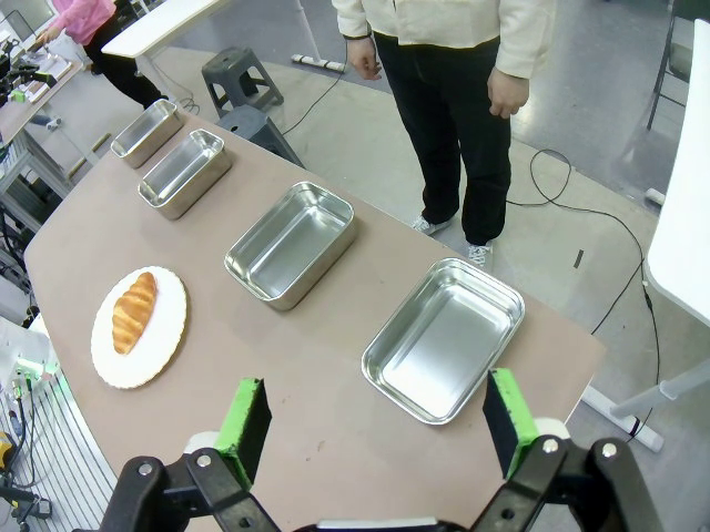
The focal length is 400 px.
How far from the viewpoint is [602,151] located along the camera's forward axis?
4.804 ft

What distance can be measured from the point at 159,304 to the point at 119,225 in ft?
0.841

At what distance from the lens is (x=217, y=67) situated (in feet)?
5.719

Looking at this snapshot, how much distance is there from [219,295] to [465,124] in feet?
2.159

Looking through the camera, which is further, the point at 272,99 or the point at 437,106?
the point at 272,99

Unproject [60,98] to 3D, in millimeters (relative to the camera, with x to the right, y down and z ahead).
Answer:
(-3101, -1943, 3243)

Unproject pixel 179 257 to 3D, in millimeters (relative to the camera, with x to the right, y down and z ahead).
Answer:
(-293, -36, 656)

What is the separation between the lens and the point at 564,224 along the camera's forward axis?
4.547ft

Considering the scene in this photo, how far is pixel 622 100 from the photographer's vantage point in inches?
60.81

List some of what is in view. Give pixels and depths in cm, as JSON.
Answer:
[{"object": "bread", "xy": [134, 311], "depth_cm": 59.2}]

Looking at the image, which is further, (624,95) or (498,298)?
(624,95)

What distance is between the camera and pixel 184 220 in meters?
0.689

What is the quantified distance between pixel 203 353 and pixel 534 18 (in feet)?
2.435

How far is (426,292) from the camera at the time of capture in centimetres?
49.6

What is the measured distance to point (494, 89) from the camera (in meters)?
0.660

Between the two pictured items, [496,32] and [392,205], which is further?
[392,205]

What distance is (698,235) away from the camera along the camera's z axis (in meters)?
0.461

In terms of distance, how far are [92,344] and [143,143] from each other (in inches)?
17.36
